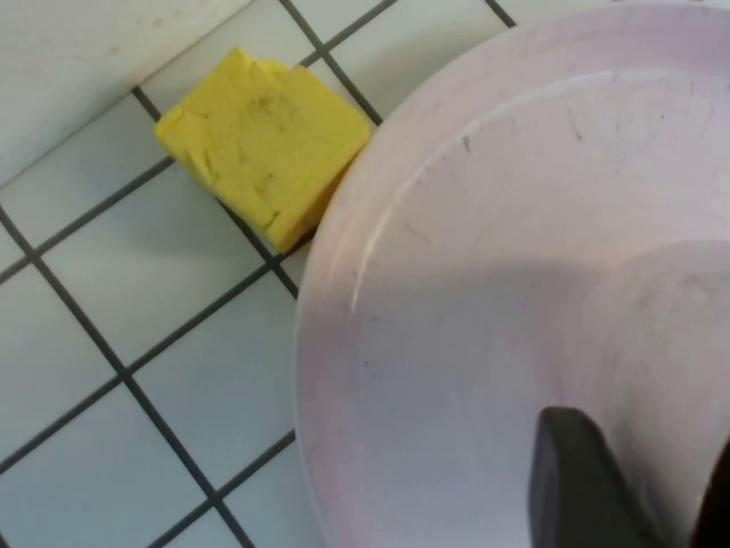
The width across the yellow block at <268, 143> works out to 4.3 cm.
